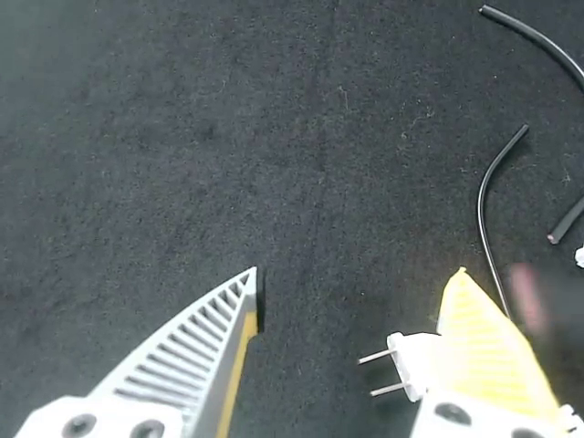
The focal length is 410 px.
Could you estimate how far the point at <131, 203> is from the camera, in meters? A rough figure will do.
Somewhere near 0.21 m.

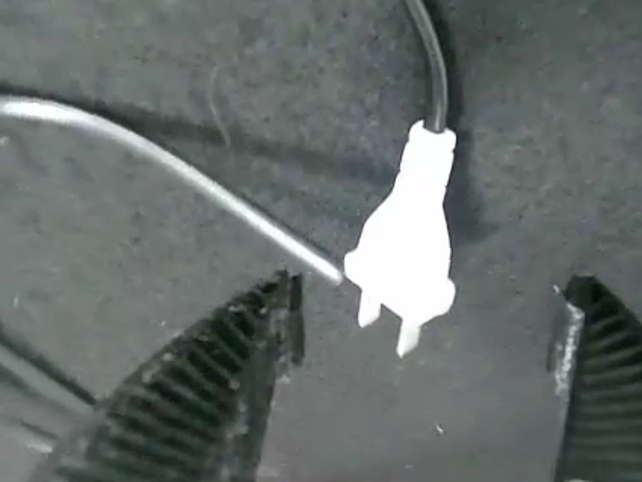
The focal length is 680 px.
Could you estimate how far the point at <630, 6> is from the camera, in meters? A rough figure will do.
Somewhere near 0.12 m.

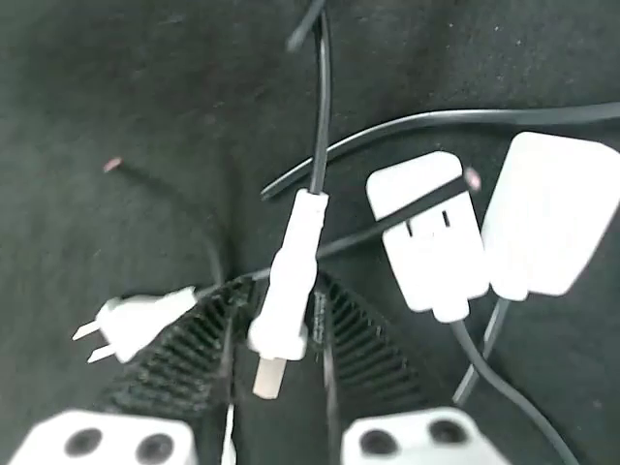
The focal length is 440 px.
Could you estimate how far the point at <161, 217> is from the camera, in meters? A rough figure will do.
Somewhere near 0.17 m.

